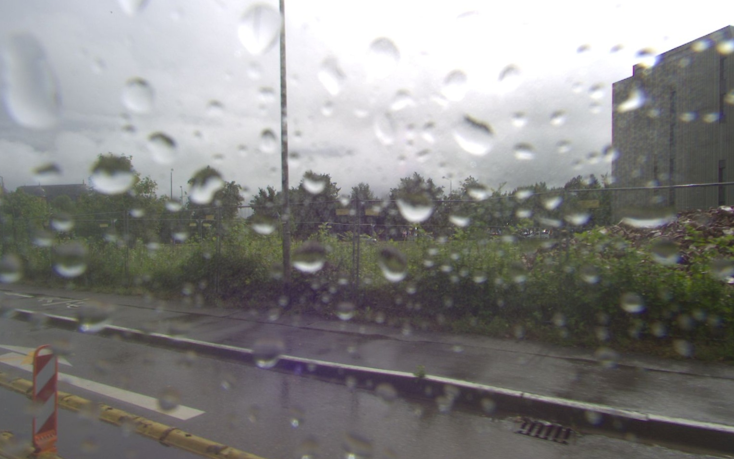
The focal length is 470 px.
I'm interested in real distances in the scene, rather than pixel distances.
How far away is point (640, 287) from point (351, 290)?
14.8 ft

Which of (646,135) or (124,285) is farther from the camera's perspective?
(646,135)

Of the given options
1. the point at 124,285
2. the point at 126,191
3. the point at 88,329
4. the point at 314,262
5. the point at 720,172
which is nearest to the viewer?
the point at 88,329

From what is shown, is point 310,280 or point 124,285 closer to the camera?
point 310,280

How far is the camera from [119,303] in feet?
31.7

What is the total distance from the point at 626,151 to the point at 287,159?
75.1 meters

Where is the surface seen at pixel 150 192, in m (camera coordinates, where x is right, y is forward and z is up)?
(-11.19, 23.89, 1.82)

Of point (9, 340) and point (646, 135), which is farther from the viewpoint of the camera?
point (646, 135)

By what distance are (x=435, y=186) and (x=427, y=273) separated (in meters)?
62.9

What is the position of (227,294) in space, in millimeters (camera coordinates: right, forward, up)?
(-3018, 10037, -1341)

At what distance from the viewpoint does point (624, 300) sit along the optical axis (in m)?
6.38

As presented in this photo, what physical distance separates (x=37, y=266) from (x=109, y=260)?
366cm

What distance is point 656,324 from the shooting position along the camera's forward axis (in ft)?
20.5

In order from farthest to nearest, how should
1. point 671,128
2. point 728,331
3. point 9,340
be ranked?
point 671,128 → point 9,340 → point 728,331

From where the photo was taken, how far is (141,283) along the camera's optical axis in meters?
11.7

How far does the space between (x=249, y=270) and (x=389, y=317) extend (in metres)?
3.59

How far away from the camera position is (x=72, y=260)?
13.2 metres

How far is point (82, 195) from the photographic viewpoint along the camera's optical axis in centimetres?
2284

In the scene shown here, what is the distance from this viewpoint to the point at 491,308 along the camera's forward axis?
7.46 meters

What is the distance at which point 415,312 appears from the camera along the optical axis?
7.86 meters

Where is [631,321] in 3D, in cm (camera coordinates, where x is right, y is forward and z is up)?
(352, 641, -118)

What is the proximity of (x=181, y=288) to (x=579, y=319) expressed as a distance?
8453mm

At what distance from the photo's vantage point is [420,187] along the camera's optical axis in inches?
2677
